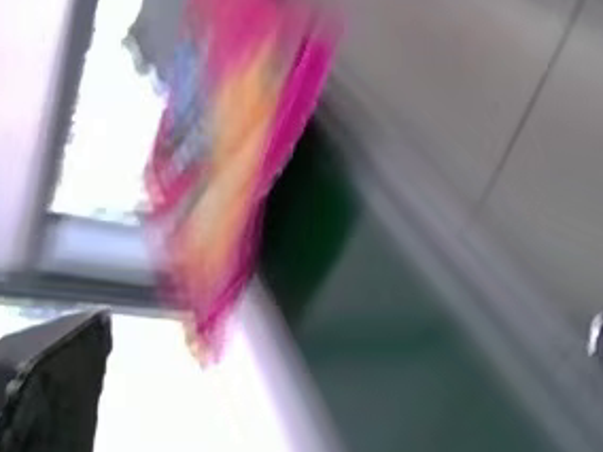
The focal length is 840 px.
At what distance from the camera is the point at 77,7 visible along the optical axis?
31.77 inches

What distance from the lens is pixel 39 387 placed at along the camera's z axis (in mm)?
76

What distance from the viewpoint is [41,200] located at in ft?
2.928

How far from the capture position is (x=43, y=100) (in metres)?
0.844

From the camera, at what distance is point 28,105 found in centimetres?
84.1

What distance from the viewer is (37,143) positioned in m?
0.862
